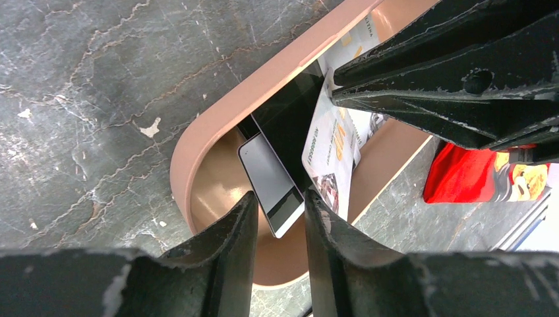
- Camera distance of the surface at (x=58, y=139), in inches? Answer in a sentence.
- The surface at (x=58, y=139) sits about 4.7 in away.
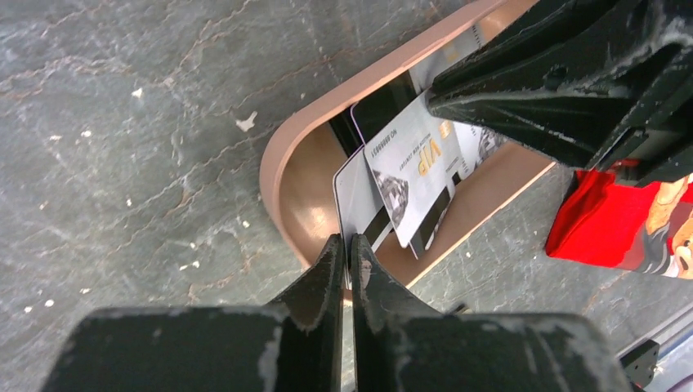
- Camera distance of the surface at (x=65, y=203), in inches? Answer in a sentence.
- The surface at (x=65, y=203) sits about 5.8 in away.
